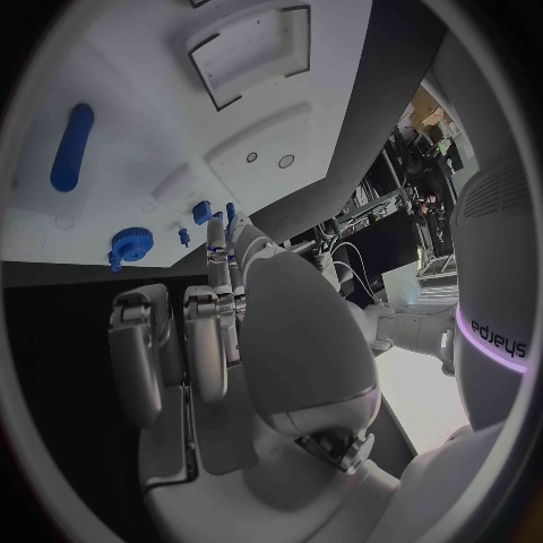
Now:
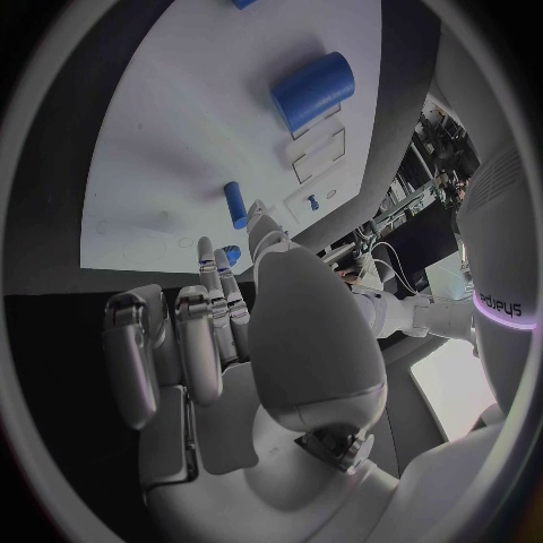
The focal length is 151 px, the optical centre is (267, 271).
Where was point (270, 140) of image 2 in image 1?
[157, 23]
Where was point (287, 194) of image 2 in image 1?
[209, 144]
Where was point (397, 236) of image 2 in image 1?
[358, 240]
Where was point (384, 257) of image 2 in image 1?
[344, 258]
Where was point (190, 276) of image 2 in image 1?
[97, 268]
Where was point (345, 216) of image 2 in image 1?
[306, 206]
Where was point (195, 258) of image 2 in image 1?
[87, 244]
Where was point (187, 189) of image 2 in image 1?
out of view
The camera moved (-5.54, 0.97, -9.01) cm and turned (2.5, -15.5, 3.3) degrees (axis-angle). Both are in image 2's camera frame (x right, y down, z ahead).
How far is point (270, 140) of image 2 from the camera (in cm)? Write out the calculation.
Match in image 1: (157, 23)
Lens distortion: too large to triangulate
Estimated depth ≈ 13.0 cm
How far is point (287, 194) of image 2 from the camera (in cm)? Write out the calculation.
Match in image 1: (209, 144)
Lens distortion: too large to triangulate
Estimated depth ≈ 21.7 cm
